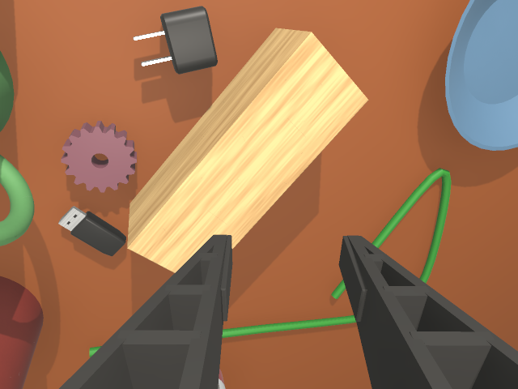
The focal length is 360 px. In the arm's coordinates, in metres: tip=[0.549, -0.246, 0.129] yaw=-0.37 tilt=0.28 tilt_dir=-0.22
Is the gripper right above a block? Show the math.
Block: pixel (244, 149)
Going straight down, the gripper lands at: (232, 162)
Offset right in the picture ≈ 0.006 m
Offset up in the picture ≈ 0.006 m
Picture right, in the arm's axes = (cos(yaw), sin(yaw)) = (cos(-0.37), sin(-0.37)) = (0.932, -0.362)
Picture up, in the arm's axes = (-sin(yaw), cos(yaw)) = (0.362, 0.932)
Move = offset right · picture right + offset up · picture up = 0.006 · (0.932, -0.362) + 0.006 · (0.362, 0.932) = (0.008, 0.003) m
New position = tip + move = (0.549, -0.246) + (0.008, 0.003) = (0.557, -0.243) m
Distance to move = √(0.008² + 0.003²) = 0.009 m
Lined up (within 0.02 m)? 0.009 < 0.02, so yes
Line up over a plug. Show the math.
Plug: pixel (186, 40)
Going straight down, the gripper lands at: (232, 162)
Offset right in the picture ≈ -0.016 m
Offset up in the picture ≈ 0.055 m
Picture right, in the arm's axes = (cos(yaw), sin(yaw)) = (cos(-0.37), sin(-0.37)) = (0.932, -0.362)
Picture up, in the arm's axes = (-sin(yaw), cos(yaw)) = (0.362, 0.932)
Move = offset right · picture right + offset up · picture up = -0.016 · (0.932, -0.362) + 0.055 · (0.362, 0.932) = (0.005, 0.057) m
New position = tip + move = (0.549, -0.246) + (0.005, 0.057) = (0.554, -0.189) m
Distance to move = √(0.005² + 0.057²) = 0.057 m
Lined up to begin with (within 0.02 m)? 0.057 ≥ 0.02, so no
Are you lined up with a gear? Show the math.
Gear: pixel (94, 166)
Going straight down, the gripper lands at: (232, 162)
Offset right in the picture ≈ -0.072 m
Offset up in the picture ≈ -0.011 m
Picture right, in the arm's axes = (cos(yaw), sin(yaw)) = (cos(-0.37), sin(-0.37)) = (0.932, -0.362)
Picture up, in the arm's axes = (-sin(yaw), cos(yaw)) = (0.362, 0.932)
Move = offset right · picture right + offset up · picture up = -0.072 · (0.932, -0.362) + (-0.011) · (0.362, 0.932) = (-0.071, 0.016) m
New position = tip + move = (0.549, -0.246) + (-0.071, 0.016) = (0.478, -0.230) m
Distance to move = √((-0.071)² + 0.016²) = 0.073 m
Lined up (within 0.02 m)? 0.073 ≥ 0.02, so no
